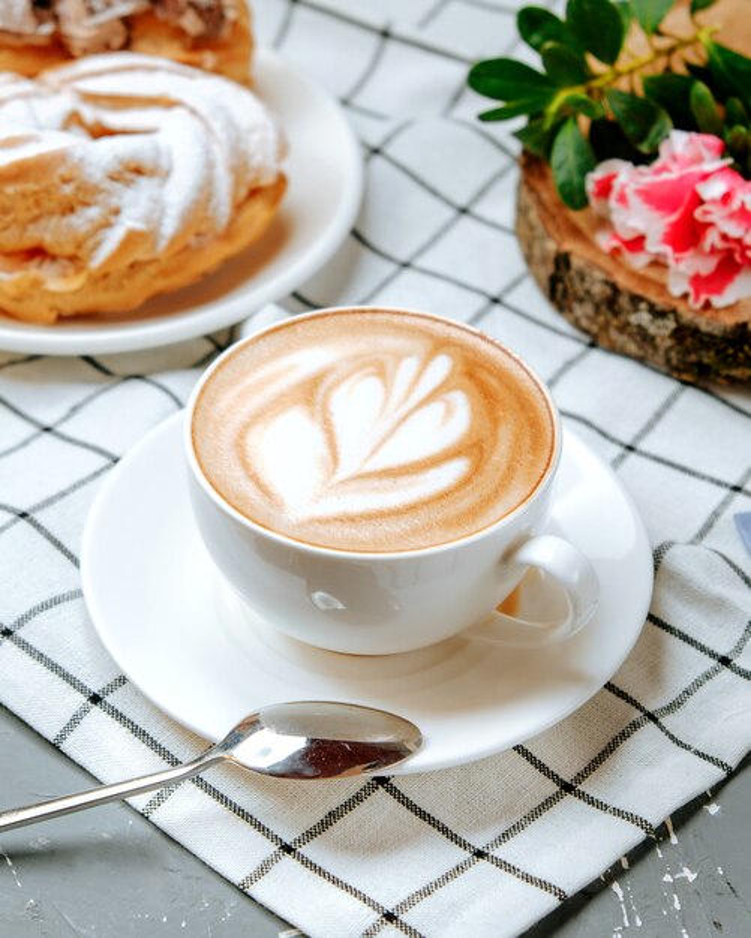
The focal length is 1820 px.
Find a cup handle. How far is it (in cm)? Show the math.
Pixel: (567, 580)
Edge pixels: (505, 645), (580, 552)
Span in the image = sqrt((580 - 505)^2 + (645 - 552)^2) = 119 px
Physical span: about 3.2 cm
Distance from the camera = focal length * physical span / span in the image = 1820 * 3.2 / 119 = 48.9 cm
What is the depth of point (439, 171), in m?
0.735
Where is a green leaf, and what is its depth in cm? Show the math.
Pixel: (571, 164)
Edge pixels: (570, 117), (573, 207)
Span in the image = sqrt((573 - 570)^2 + (207 - 117)^2) = 90 px
Physical span: about 3.2 cm
Distance from the camera = focal length * physical span / span in the image = 1820 * 3.2 / 90 = 64.7 cm
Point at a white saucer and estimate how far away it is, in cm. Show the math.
Pixel: (266, 666)
Edge pixels: (86, 598), (630, 643)
Span in the image = sqrt((630 - 86)^2 + (643 - 598)^2) = 546 px
Physical span: about 15.4 cm
Distance from the camera = focal length * physical span / span in the image = 1820 * 15.4 / 546 = 51.3 cm
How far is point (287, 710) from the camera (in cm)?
48.7
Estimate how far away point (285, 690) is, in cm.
49.9
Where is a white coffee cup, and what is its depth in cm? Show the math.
Pixel: (391, 577)
Edge pixels: (209, 550), (595, 592)
Span in the image = sqrt((595 - 209)^2 + (592 - 550)^2) = 388 px
Physical span: about 10.3 cm
Distance from the camera = focal length * physical span / span in the image = 1820 * 10.3 / 388 = 48.3 cm
